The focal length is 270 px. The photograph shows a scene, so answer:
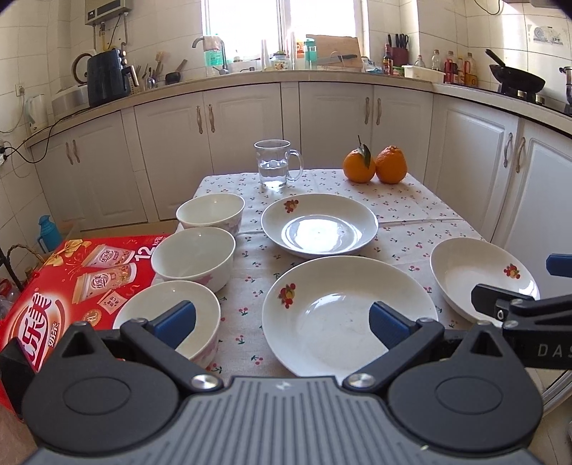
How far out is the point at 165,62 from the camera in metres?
1.304

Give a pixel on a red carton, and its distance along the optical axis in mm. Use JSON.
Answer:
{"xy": [72, 286], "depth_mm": 364}

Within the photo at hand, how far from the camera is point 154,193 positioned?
4.380 ft

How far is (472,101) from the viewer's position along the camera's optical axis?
32.99 inches

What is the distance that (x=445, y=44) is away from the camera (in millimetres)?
1106

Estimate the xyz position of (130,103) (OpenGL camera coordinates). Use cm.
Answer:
(-74.9, 66.9, -102.2)

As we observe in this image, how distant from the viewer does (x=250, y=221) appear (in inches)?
18.44

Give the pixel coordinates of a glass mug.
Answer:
(275, 165)

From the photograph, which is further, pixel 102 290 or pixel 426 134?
pixel 426 134

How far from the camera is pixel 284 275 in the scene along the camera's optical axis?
297 millimetres

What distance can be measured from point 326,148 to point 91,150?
1.295 metres

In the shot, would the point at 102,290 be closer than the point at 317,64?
Yes

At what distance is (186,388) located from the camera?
0.189 feet

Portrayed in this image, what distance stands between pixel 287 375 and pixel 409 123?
4.641ft

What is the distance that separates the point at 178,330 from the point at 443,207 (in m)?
0.563

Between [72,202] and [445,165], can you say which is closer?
[445,165]

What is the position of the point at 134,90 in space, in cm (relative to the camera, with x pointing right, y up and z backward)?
(-82.1, 82.8, -112.7)

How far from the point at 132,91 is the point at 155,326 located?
5.103 feet

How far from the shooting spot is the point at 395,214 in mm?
475
